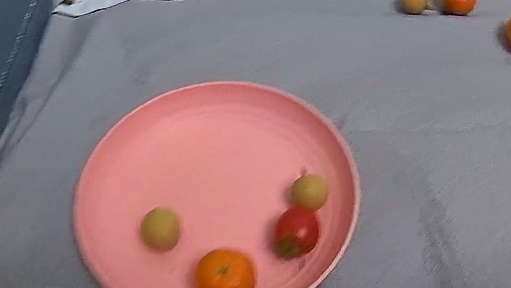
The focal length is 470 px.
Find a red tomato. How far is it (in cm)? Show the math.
Pixel: (294, 235)
Edges: (296, 206), (296, 257)
Span in the image = 257 - 206 = 51 px
True span ≈ 3.4 cm
Distance from the camera = focal length · true span / span in the image = 470 · 3.4 / 51 = 31.3 cm
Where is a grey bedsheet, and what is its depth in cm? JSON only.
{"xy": [501, 178], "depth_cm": 32.1}
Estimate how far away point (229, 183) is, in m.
0.347
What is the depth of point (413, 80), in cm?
38.8
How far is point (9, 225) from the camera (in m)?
0.346
